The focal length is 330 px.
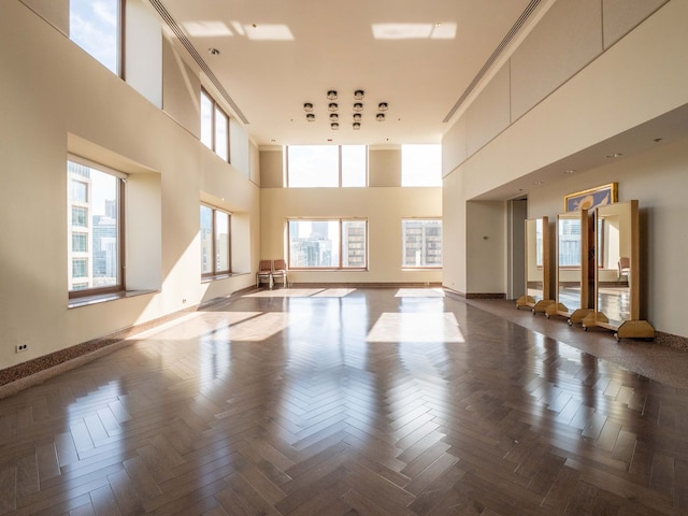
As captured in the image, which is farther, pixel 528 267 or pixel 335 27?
pixel 528 267

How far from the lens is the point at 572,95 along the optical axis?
404 centimetres

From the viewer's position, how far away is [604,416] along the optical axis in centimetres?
218

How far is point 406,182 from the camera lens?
1104 cm

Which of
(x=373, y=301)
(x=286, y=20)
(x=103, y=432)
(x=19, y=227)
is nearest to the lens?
(x=103, y=432)

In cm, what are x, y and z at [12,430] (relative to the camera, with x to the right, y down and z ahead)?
(-211, 110, 209)

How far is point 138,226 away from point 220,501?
4.72m

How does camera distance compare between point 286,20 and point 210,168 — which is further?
point 210,168

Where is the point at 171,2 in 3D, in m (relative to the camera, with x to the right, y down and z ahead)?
(-2.35, -3.48, 4.48)

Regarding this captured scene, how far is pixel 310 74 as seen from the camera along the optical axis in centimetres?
628

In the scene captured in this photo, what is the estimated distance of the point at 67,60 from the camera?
3367 mm

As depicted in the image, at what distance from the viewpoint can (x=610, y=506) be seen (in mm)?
1408

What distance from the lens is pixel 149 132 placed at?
15.7 ft

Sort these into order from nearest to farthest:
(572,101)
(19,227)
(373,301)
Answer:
(19,227)
(572,101)
(373,301)

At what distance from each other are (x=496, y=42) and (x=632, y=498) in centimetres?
604

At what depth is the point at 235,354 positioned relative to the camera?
3627 millimetres

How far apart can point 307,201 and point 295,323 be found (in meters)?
6.44

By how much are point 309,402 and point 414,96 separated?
6.85m

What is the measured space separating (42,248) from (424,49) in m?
5.92

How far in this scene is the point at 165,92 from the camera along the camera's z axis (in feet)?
16.9

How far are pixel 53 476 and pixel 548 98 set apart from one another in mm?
6125

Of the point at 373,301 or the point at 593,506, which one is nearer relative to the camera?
the point at 593,506

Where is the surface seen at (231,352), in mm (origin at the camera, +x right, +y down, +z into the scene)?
(-1270, 1063, 3709)
